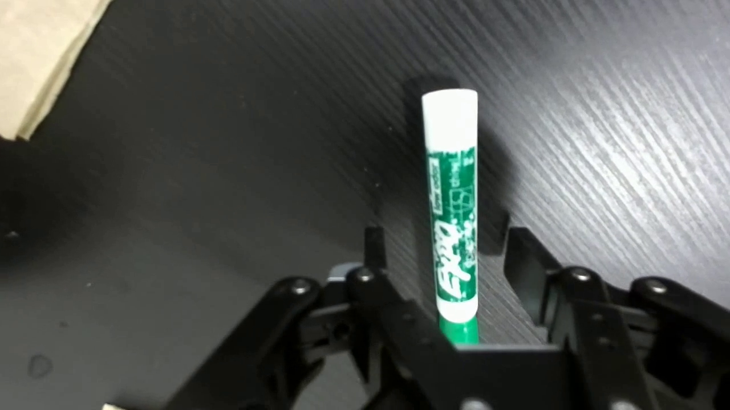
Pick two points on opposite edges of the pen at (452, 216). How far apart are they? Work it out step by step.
Actual size ≈ 1.6 cm
Opposite edges: (430, 216), (477, 216)
Apparent size = 477 − 430 = 47 px
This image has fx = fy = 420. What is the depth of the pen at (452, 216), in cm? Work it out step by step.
Depth = focal length × actual size / apparent size = 420 × 1.6 / 47 = 14.3 cm
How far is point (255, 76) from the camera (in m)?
0.149
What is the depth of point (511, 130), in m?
0.155
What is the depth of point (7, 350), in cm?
20.6
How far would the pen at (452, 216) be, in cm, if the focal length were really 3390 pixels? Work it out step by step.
Depth = focal length × actual size / apparent size = 3390 × 1.6 / 47 = 115.4 cm
